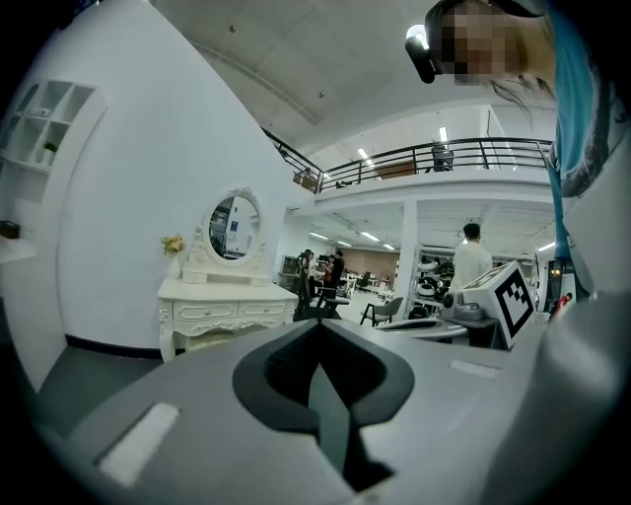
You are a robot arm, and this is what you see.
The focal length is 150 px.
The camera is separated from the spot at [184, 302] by 62.7 centimeters.
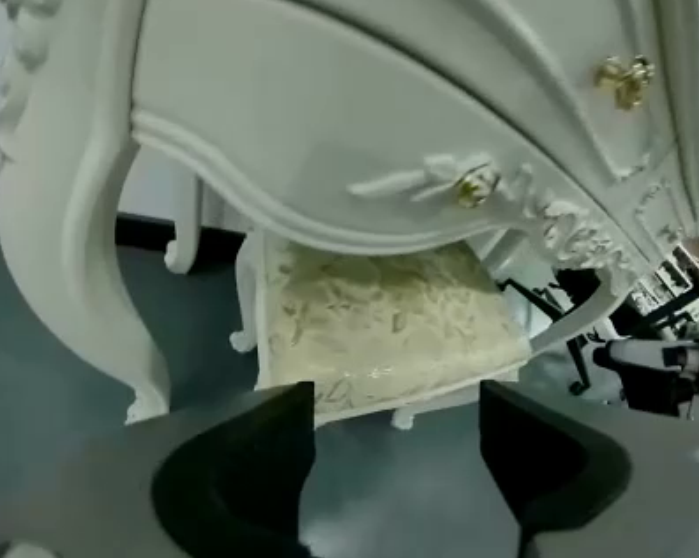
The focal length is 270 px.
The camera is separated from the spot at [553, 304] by 110.6 centimeters.
